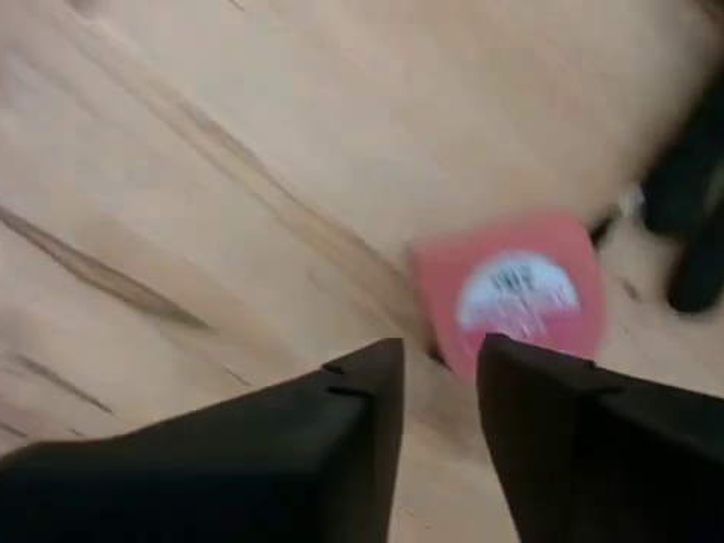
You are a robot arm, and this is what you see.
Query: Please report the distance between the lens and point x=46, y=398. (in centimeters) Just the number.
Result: 18.0
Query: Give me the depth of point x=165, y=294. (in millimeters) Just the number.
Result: 177
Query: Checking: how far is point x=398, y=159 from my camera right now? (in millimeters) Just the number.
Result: 173
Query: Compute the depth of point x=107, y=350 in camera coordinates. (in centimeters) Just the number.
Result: 17.9
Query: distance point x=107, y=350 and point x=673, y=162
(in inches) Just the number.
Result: 8.3
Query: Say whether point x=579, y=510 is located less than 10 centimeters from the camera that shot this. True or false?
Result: True
